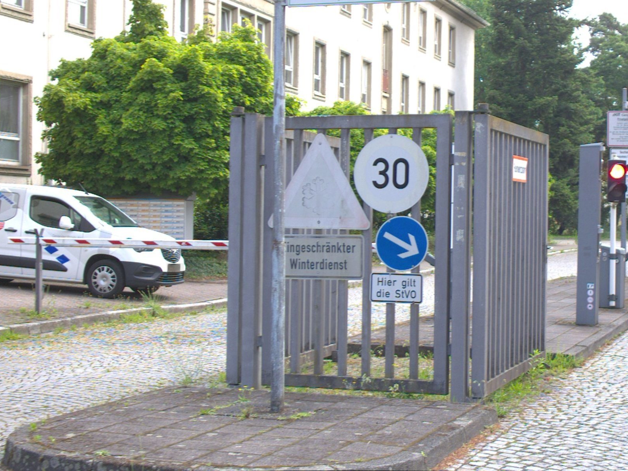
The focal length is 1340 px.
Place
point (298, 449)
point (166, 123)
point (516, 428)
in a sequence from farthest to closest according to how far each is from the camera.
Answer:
point (166, 123), point (516, 428), point (298, 449)

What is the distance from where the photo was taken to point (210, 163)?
26.4 metres

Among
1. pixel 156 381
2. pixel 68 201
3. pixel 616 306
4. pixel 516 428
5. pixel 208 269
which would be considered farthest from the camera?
pixel 208 269

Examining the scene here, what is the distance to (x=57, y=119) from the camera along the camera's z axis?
2697cm

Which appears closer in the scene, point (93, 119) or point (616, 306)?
point (616, 306)

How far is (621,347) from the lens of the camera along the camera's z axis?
14968 mm

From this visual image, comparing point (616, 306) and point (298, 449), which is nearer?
point (298, 449)

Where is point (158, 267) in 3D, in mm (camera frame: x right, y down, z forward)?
(-2570, 522, 22262)

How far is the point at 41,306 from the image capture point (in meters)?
19.7

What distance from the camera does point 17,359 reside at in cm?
1390

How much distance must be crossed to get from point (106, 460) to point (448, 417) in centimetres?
277

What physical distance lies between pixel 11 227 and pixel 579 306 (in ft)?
31.7

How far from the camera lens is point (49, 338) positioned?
55.2 feet

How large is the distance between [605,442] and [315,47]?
131 ft

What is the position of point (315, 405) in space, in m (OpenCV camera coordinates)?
(0.01, 1.18, 9.41)

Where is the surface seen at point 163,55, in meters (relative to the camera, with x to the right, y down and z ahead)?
(-3.02, -3.57, 26.91)

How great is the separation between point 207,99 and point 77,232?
5227 millimetres

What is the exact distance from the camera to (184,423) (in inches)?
335

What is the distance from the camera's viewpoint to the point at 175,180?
87.7ft

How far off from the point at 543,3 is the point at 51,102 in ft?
148

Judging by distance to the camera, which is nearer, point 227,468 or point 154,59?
point 227,468

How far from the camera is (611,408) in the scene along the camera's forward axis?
10.5 metres

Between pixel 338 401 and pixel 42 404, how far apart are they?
2.55 m
